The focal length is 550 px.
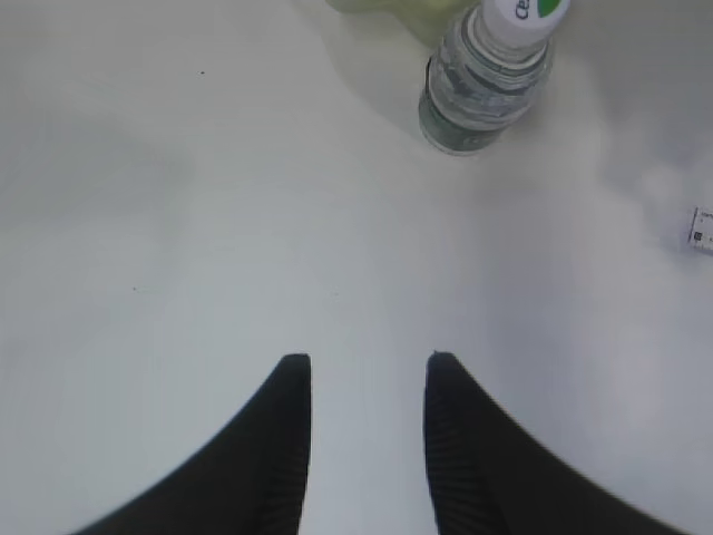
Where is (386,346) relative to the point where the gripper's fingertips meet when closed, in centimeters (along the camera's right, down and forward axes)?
(1.8, 3.3, 26.7)

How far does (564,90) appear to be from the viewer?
387 mm

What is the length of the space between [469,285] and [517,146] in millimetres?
104

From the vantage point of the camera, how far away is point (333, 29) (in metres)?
0.396

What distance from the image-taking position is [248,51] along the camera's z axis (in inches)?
15.66

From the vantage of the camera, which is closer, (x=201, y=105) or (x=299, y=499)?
(x=299, y=499)

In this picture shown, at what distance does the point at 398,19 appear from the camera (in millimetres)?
393

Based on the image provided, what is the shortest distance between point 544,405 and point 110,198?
0.341 metres

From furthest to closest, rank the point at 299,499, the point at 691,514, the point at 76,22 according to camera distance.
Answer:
the point at 76,22 > the point at 691,514 > the point at 299,499

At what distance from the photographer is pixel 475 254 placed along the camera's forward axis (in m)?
0.386

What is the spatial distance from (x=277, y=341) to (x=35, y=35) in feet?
0.941

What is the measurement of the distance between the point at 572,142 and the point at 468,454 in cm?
35.0

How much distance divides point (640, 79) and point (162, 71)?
0.339 m

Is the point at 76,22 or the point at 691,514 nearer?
the point at 691,514

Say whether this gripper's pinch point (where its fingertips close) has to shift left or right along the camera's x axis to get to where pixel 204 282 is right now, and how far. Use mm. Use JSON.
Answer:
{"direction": "left", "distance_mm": 112}

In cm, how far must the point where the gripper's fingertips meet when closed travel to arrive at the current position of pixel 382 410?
27.8

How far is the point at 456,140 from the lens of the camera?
34.4cm

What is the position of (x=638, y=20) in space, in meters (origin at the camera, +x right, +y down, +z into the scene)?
(0.197, -0.160, 0.386)

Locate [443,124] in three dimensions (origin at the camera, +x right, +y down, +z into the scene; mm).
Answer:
(51, -74, 323)

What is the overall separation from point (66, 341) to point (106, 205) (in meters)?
0.102

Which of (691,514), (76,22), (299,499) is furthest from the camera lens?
(76,22)

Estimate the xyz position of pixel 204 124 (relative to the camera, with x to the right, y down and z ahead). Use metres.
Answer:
(-0.110, -0.090, 0.398)

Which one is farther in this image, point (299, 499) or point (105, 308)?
point (105, 308)

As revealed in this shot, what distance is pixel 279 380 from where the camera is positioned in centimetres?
10.3

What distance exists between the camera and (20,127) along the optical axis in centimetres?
40.4

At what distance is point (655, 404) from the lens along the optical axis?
378 millimetres

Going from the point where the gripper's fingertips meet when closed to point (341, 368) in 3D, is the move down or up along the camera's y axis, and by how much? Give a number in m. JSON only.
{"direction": "down", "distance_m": 0.049}
